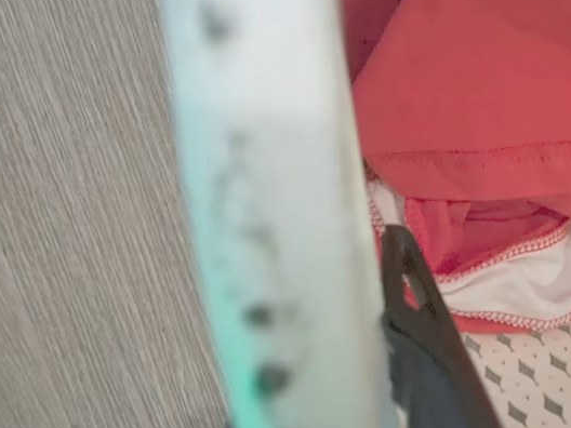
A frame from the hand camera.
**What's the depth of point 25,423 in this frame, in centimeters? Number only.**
32.7

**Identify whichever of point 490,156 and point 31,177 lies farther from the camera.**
point 31,177

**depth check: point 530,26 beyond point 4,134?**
No

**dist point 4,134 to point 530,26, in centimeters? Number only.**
25.2

